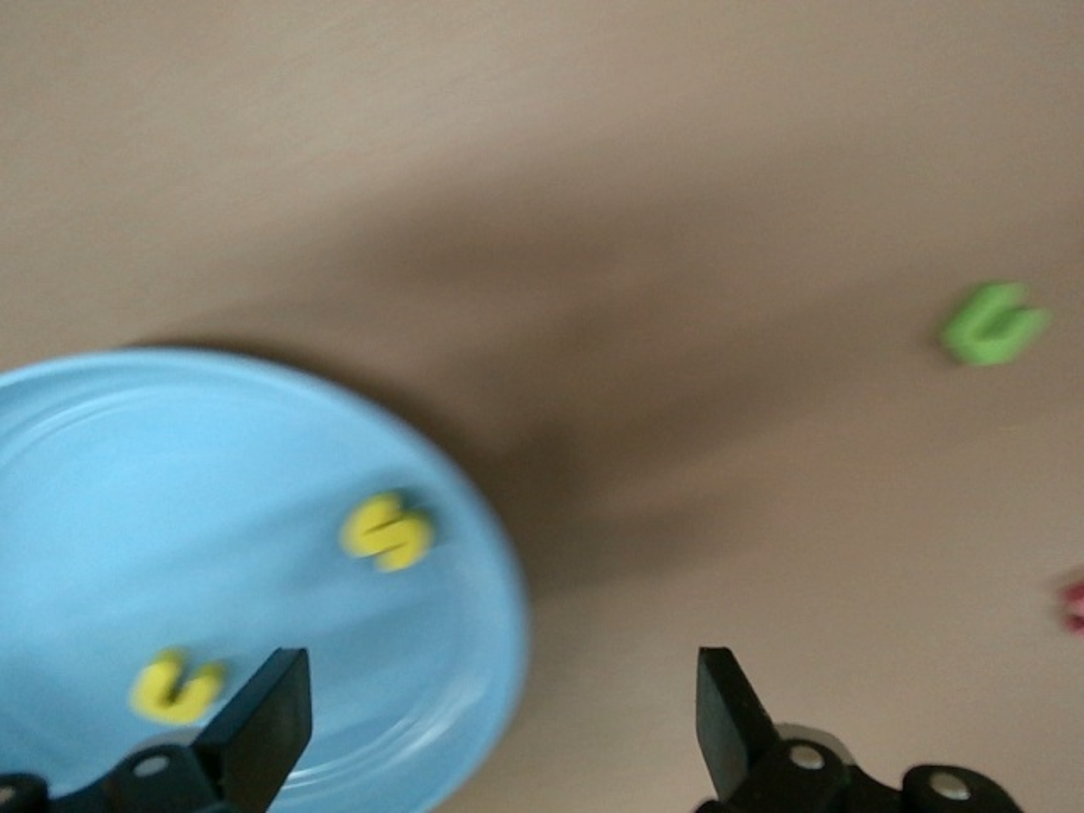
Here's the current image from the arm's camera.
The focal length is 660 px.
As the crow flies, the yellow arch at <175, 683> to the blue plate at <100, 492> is seven centimetres.
